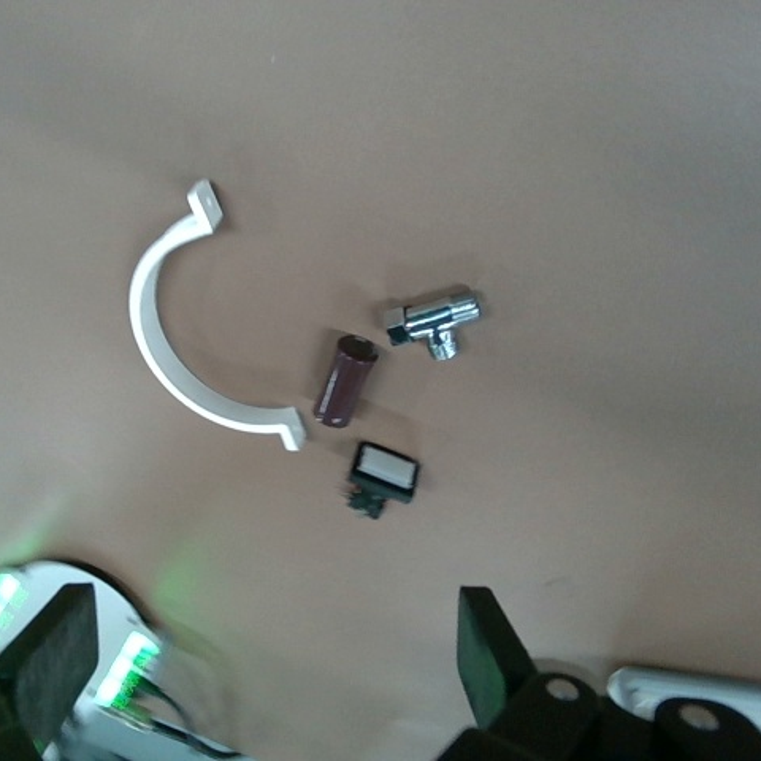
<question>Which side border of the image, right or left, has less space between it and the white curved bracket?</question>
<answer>left</answer>
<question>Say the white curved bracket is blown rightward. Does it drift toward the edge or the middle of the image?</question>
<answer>the middle</answer>
